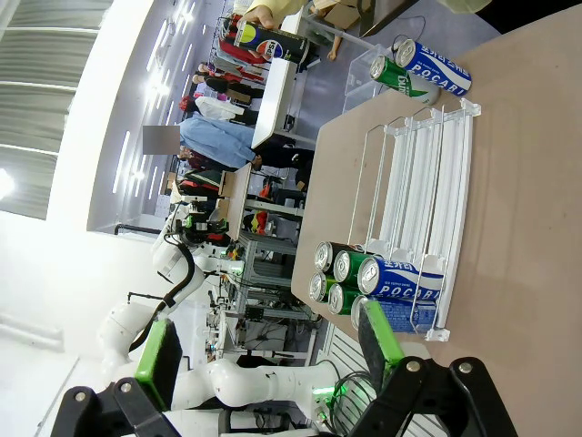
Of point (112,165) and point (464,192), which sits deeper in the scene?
point (112,165)
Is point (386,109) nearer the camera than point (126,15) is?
yep
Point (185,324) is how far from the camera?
9.8 feet
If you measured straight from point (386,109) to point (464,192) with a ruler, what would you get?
1.2 feet
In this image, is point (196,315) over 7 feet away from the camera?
yep
